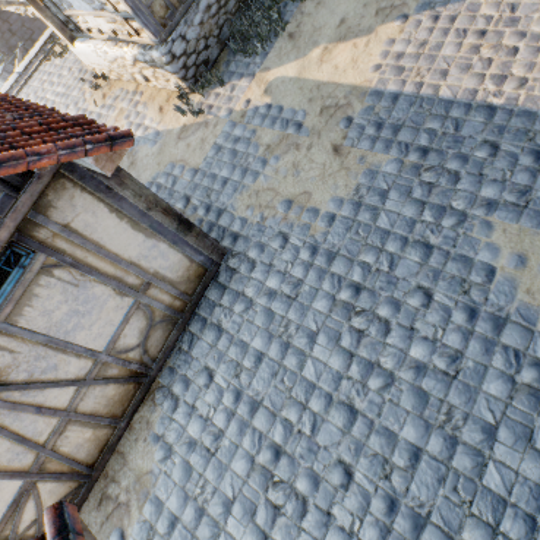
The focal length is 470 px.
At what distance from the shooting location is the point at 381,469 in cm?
494

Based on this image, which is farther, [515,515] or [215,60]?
[215,60]

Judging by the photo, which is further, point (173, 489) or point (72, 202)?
point (173, 489)

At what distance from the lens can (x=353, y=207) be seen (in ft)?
19.9

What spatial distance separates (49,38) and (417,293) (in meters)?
12.1

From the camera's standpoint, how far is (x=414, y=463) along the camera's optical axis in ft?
15.8

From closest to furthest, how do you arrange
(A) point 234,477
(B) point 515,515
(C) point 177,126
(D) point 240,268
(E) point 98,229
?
(B) point 515,515
(E) point 98,229
(A) point 234,477
(D) point 240,268
(C) point 177,126

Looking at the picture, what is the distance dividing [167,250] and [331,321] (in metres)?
2.17

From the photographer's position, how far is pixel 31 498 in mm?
5651

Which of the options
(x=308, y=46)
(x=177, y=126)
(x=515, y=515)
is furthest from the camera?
(x=177, y=126)

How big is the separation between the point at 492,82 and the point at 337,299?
11.3ft

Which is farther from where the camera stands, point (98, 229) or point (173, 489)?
point (173, 489)

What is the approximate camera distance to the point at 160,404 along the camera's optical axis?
6331 mm

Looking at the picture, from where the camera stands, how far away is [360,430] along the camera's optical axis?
5.14 m

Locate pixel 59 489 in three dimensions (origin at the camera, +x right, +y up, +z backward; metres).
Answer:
(-2.50, -2.53, -5.94)

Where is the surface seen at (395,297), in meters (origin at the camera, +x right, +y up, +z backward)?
(1.42, -0.27, -5.43)

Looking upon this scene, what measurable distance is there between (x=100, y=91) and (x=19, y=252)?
6.88 meters

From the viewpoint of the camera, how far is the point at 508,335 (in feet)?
15.8

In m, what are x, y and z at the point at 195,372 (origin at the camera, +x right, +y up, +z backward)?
(-0.97, -1.26, -6.26)

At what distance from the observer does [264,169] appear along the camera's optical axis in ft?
22.9

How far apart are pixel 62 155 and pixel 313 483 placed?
13.2 feet

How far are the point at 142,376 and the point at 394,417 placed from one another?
3.17 metres

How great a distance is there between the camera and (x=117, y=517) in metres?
6.04
